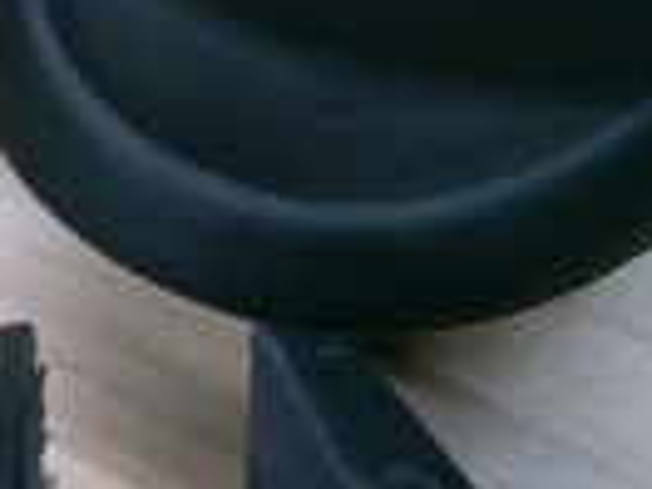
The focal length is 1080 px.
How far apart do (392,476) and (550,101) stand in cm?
5.3

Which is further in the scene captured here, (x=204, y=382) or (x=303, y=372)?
(x=204, y=382)

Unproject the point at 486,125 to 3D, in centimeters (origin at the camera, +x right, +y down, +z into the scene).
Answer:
(1.5, -1.2, 11.5)

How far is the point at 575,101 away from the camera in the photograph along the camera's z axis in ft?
0.377

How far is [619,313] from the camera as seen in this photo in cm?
14.3

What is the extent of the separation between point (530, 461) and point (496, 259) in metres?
0.034

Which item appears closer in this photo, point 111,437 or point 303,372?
point 303,372

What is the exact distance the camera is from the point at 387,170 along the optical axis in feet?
0.375

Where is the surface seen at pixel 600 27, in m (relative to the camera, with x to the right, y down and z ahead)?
(0.026, -0.021, 0.117)

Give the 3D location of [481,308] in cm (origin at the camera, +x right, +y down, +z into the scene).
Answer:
(1.5, 0.7, 11.6)

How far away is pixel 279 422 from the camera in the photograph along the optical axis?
91mm

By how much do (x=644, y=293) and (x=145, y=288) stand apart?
0.201ft

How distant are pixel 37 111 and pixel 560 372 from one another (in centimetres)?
7.1

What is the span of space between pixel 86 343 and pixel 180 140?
0.036 metres

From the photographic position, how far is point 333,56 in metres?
0.119

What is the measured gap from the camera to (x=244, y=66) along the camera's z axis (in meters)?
0.119

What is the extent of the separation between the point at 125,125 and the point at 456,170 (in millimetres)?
34

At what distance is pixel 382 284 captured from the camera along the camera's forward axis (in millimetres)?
107

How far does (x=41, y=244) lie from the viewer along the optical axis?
14.2cm

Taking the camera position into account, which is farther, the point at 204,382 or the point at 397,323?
the point at 204,382

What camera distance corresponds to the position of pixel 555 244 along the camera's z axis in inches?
4.48
